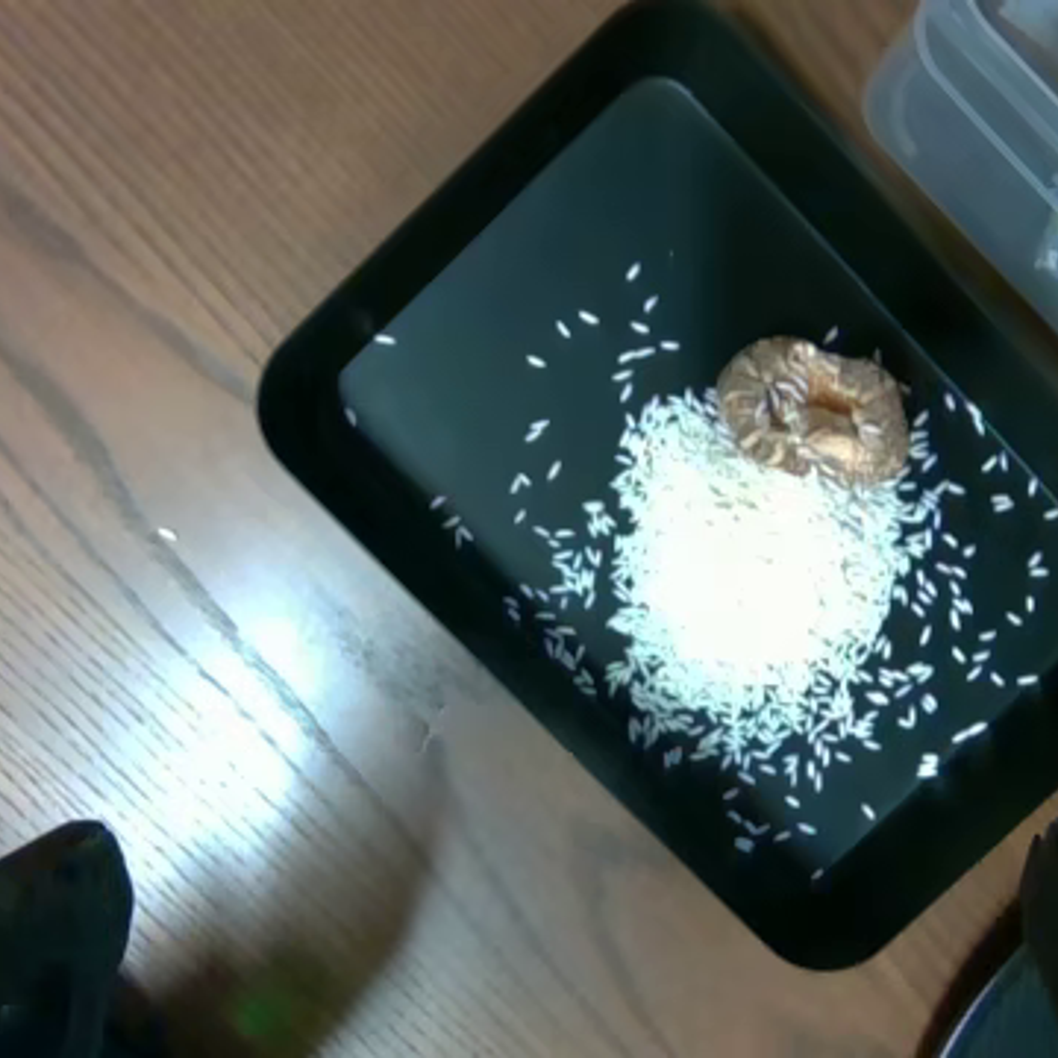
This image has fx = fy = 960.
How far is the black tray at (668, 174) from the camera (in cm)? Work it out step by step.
Physical size ≈ 27.8 cm
Edge pixels: (446, 182), (1047, 791)
Size in pixels = √((1047 − 446)² + (791 − 182)²) = 856 px
Depth = focal length × physical size ÷ size in pixels = 960 × 27.8 ÷ 856 = 31.2 cm
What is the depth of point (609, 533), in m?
0.330
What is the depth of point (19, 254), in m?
0.318
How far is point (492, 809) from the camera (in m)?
0.344
